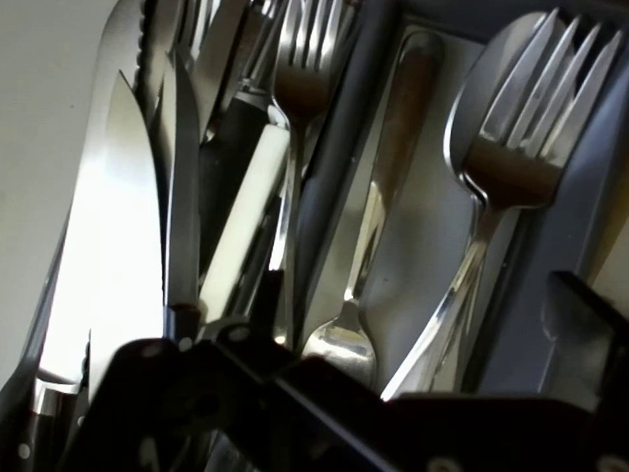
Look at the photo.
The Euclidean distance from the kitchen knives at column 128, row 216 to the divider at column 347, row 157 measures 10.7 cm.
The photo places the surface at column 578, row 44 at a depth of 20.0 cm.
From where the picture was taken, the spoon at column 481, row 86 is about 21.2 cm away.
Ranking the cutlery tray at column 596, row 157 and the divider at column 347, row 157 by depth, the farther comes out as the divider.
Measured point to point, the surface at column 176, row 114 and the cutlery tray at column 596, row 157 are 17.9 cm apart.
